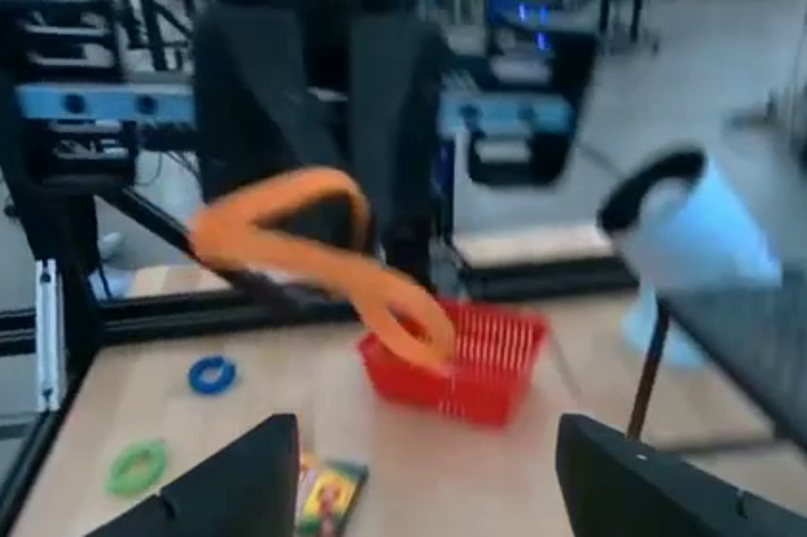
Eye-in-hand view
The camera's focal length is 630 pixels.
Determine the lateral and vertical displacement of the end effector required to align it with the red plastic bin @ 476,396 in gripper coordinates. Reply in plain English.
The alignment correction needed for the red plastic bin @ 476,396 in the tool frame is 2.9 in right and 7.0 in down.

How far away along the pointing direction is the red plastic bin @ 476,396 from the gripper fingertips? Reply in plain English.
Measured along the approach axis, the fingertips are short of the red plastic bin @ 476,396 by 15.0 in.

